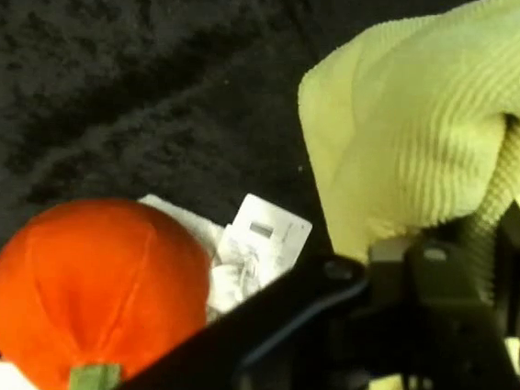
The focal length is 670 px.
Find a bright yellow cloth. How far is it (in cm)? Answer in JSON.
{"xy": [476, 105], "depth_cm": 13.4}
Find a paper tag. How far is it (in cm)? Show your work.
Location: (272, 223)
Edges: (234, 217), (300, 250)
Apparent size = sqrt((300 - 234)**2 + (250 - 217)**2) = 74 px
Physical size ~ 3.3 cm
Distance = focal length * physical size / apparent size = 670 * 3.3 / 74 = 29.9 cm
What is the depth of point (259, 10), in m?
0.28
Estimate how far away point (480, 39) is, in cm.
13.6
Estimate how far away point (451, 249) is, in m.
0.13
